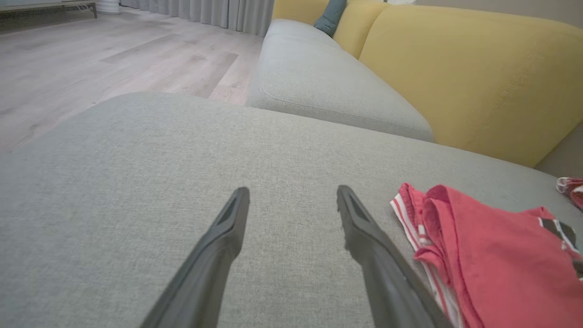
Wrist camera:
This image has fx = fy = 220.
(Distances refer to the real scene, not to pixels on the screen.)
Next, the distance between the spot at (102, 186) and the spot at (154, 164).

0.048 m

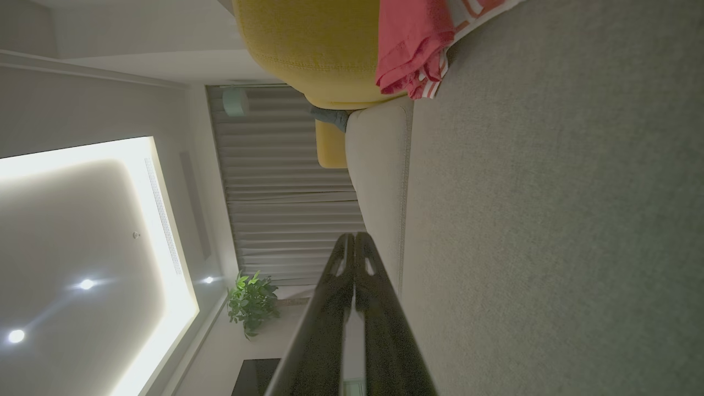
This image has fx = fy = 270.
Next, the distance between the spot at (266, 208) and the spot at (302, 263).

1.058 m

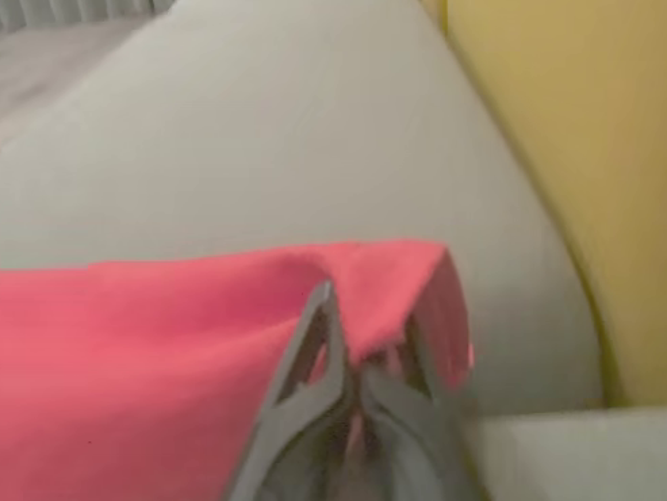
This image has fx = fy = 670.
Next, the distance between the spot at (491, 183) and the spot at (475, 114).

0.166 m

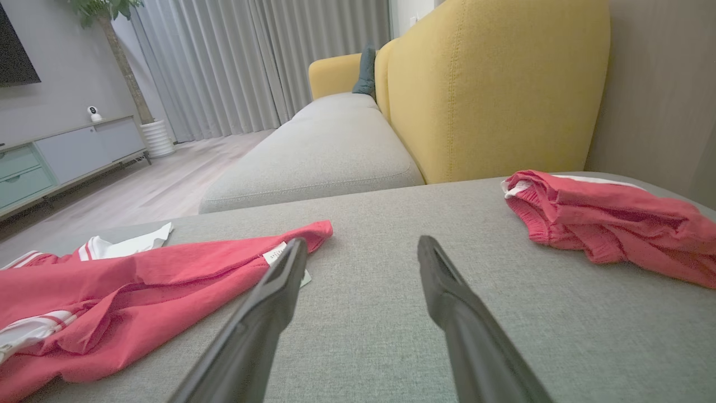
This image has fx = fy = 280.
Next, the distance between the spot at (299, 18) and the spot at (265, 57).

0.608 m

